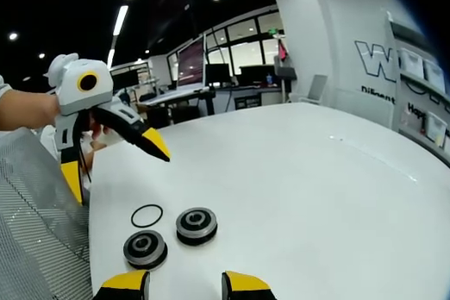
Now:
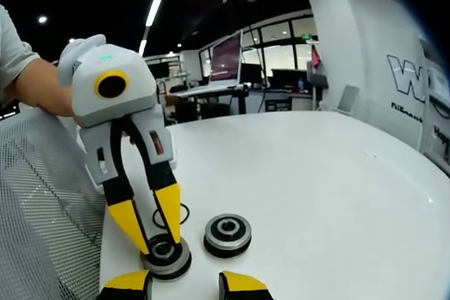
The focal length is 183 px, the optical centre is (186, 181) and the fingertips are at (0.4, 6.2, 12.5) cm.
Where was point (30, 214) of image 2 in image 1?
[17, 233]
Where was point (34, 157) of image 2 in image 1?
[15, 178]
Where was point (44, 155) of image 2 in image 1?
[25, 176]
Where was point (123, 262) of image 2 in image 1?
[112, 263]
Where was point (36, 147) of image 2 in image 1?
[16, 169]
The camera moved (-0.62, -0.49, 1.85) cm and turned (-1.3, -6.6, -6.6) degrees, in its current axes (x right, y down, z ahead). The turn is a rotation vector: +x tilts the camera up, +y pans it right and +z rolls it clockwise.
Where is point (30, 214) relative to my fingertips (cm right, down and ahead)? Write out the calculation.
In image 1: (17, 233)
Lens distortion: too large to triangulate
Estimated depth: about 14.5 cm
Right of the camera: about -17.2 cm
Down from the camera: about 3.6 cm
Offset = (right, down, depth) - fingertips = (-17.2, 3.6, 14.5) - (0.4, 6.2, 12.5) = (-17.6, -2.6, 2.0) cm
Between the fingers? no
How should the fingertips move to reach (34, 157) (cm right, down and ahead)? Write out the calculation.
In image 1: (15, 178)
Lens distortion: too large to triangulate
Estimated depth: about 18.0 cm
Right of the camera: about -20.4 cm
Down from the camera: about -3.3 cm
Offset = (right, down, depth) - fingertips = (-20.4, -3.3, 18.0) - (0.4, 6.2, 12.5) = (-20.8, -9.5, 5.5) cm
Between the fingers? no
